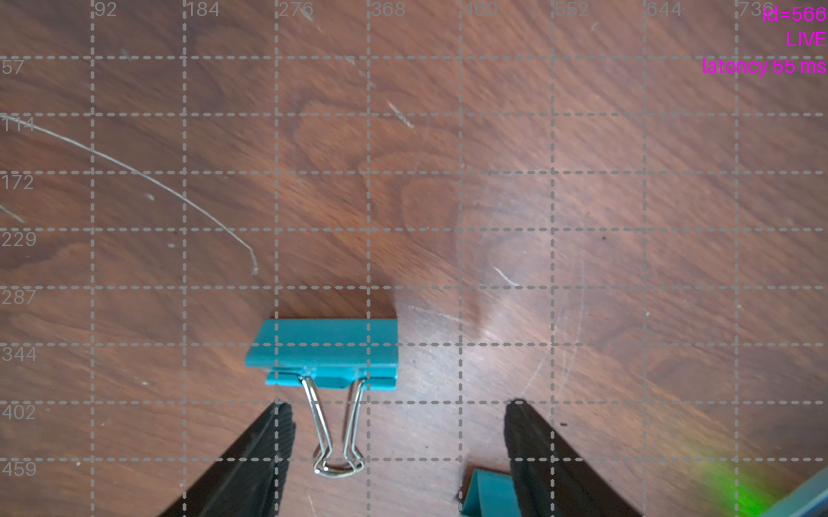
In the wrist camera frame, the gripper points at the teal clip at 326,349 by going up.
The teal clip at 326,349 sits 99 millimeters from the camera.
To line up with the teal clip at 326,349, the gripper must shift left.
